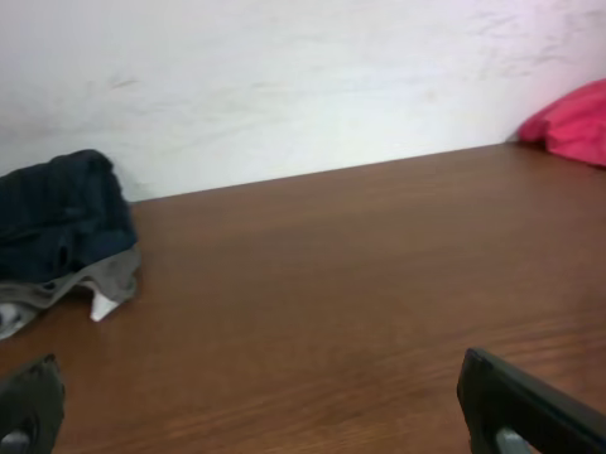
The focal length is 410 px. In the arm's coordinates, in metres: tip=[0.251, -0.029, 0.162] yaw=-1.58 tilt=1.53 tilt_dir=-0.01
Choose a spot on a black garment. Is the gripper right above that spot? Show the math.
Black garment: pixel (19, 227)
Going straight down, the gripper lands: below the image
Offset right in the image ≈ -0.255 m
Offset up in the image ≈ 0.294 m
Image right, in the arm's axes = (cos(yaw), sin(yaw)) = (cos(-1.58), sin(-1.58)) = (-0.009, -1.000)
Image up, in the arm's axes = (-sin(yaw), cos(yaw)) = (1.000, -0.009)
Move = offset right · image right + offset up · image up = -0.255 · (-0.009, -1.000) + 0.294 · (1.000, -0.009) = (0.296, 0.252) m
Target = tip + move = (0.251, -0.029) + (0.296, 0.252) = (0.547, 0.223) m
Length of the move = √(0.296² + 0.252²) = 0.389 m
Lined up (within 0.02 m)? 0.389 ≥ 0.02, so no
